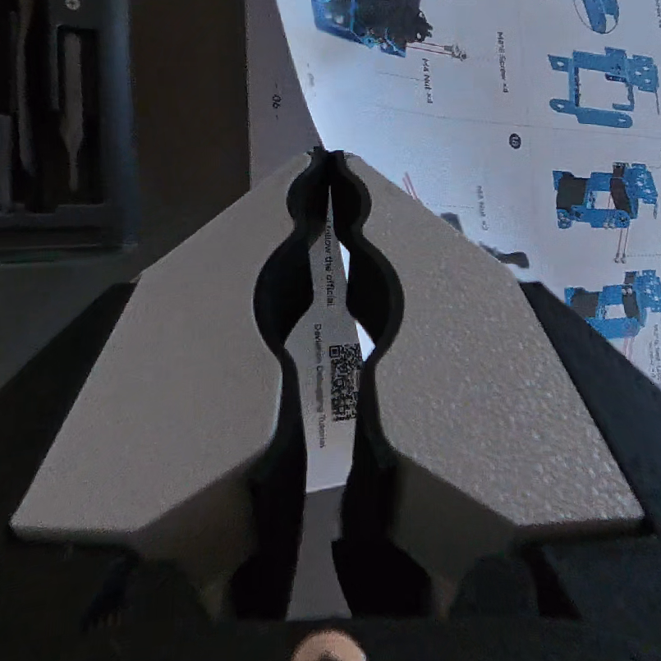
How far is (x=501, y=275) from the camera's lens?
9.7cm

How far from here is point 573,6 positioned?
0.224 m

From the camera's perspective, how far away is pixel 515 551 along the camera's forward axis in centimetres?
6.8

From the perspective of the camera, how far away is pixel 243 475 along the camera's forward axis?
0.073 meters

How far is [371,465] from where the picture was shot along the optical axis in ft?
0.257

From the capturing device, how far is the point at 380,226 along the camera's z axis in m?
0.106

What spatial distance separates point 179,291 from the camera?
0.095 meters
